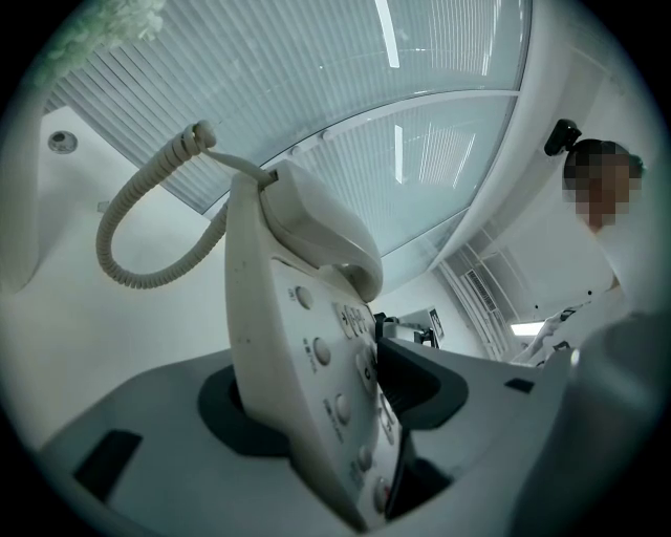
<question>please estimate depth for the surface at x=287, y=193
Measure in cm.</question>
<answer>Somewhere near 6.2 cm.</answer>
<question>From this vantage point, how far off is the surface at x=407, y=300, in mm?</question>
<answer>The camera is 3203 mm from the surface at x=407, y=300.</answer>
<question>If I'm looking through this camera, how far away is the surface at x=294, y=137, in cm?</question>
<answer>Somewhere near 35.1 cm.</answer>
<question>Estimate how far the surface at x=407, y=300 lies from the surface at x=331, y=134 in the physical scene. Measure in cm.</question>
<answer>Looks like 340.7 cm.</answer>
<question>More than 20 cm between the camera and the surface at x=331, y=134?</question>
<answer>Yep</answer>
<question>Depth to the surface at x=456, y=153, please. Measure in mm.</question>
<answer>Depth: 618 mm.</answer>
